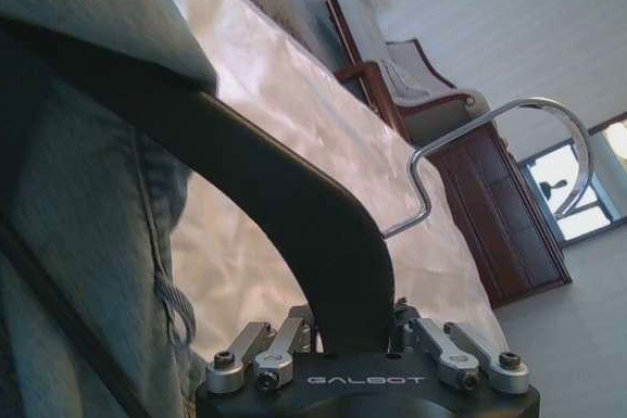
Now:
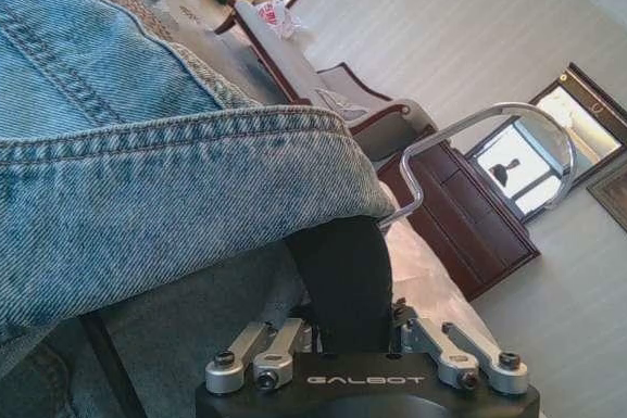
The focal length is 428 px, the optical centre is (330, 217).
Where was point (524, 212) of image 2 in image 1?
[565, 235]
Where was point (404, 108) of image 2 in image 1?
[469, 98]
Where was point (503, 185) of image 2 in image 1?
[548, 202]
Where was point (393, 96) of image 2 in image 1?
[459, 84]
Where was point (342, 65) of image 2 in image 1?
[414, 41]
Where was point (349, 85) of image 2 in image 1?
[416, 63]
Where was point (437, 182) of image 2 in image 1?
[483, 184]
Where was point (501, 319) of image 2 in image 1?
[511, 337]
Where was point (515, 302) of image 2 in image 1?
[531, 324]
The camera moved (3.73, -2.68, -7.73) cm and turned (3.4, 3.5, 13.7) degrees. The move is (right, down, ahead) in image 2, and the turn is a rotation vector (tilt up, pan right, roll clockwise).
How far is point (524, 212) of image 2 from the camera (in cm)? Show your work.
Same point in image 1: (565, 235)
Lens distortion: small
With the camera's turn undone = (565, 235) rotated by (-3.4, -3.5, -13.7) degrees = (533, 208)
Parallax in x = 533 − 524 = 9 px, too small to triangulate
Depth ≈ 313.8 cm
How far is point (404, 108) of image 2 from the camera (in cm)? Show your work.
Same point in image 1: (469, 98)
Lens distortion: small
With the camera's turn undone = (469, 98) rotated by (-3.4, -3.5, -13.7) degrees = (411, 101)
Parallax in x = 411 − 404 = 7 px, too small to triangulate
Depth ≈ 286.9 cm
